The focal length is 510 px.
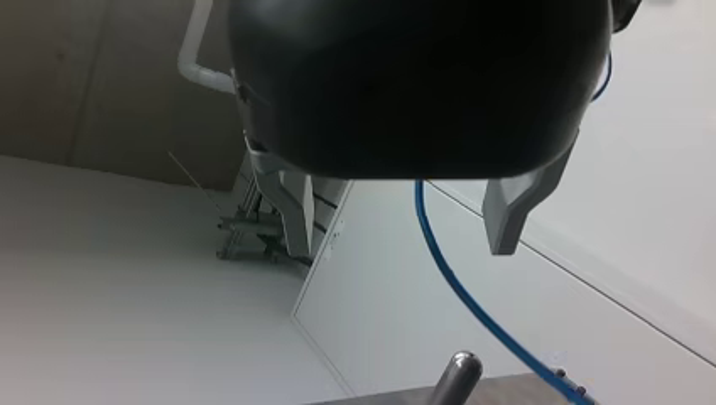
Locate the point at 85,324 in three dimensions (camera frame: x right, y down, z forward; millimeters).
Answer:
(-733, 280, 1356)

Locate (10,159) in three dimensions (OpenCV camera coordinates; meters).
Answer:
(-1.384, -0.232, 2.015)

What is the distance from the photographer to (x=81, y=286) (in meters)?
1.50

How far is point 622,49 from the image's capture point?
126.5 centimetres

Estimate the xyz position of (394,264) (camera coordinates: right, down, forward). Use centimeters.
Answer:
(8.8, 13.2, 148.4)

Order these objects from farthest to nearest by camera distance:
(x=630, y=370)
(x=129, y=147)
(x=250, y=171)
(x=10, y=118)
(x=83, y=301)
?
(x=250, y=171), (x=129, y=147), (x=10, y=118), (x=83, y=301), (x=630, y=370)

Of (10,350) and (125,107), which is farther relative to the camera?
(125,107)

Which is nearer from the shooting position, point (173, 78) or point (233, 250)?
point (233, 250)

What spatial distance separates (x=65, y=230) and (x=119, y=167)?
658mm

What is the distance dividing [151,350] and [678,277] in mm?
1301

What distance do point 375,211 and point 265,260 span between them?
0.77 m

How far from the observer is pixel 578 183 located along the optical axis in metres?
1.32

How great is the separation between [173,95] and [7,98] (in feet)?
2.04

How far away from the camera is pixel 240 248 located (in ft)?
6.85

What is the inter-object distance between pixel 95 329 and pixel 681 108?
1536mm

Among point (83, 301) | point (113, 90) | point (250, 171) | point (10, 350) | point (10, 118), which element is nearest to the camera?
point (10, 350)

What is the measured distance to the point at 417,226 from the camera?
1435mm

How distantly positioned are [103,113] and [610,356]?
2.09 metres

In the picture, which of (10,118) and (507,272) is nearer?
(507,272)

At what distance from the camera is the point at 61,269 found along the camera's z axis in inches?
60.14

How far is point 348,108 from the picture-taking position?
80 mm

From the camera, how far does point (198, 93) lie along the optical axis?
236.4 centimetres

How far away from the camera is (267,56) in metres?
0.08
